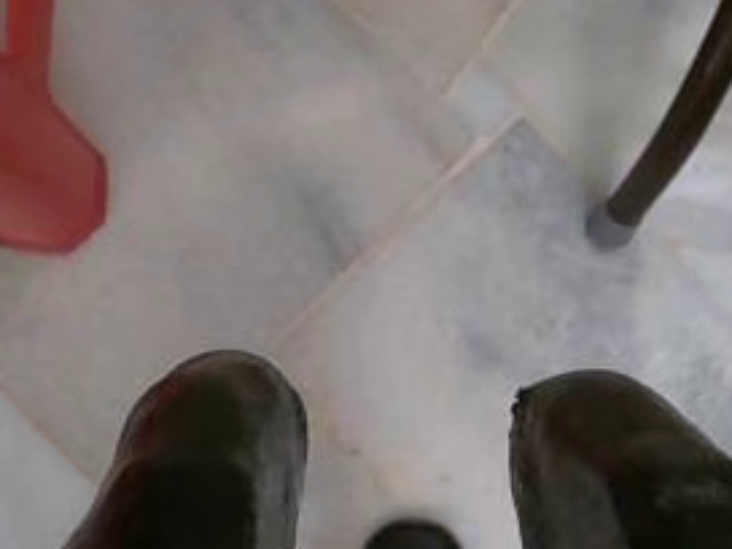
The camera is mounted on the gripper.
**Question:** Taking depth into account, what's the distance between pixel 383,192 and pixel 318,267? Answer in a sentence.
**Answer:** Pixel 383,192 and pixel 318,267 sit about 61 millimeters from each other.

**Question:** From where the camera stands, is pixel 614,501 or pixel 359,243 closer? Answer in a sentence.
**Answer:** Between pixel 614,501 and pixel 359,243, the one closer to the camera is pixel 614,501.

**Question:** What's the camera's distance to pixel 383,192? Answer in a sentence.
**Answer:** The range from the camera to pixel 383,192 is 677 millimeters.

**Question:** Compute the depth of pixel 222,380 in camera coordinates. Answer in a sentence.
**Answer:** Relative to the camera, pixel 222,380 sits at a depth of 84 millimeters.

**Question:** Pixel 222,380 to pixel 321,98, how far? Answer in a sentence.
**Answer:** The actual distance between pixel 222,380 and pixel 321,98 is close to 610 millimeters.

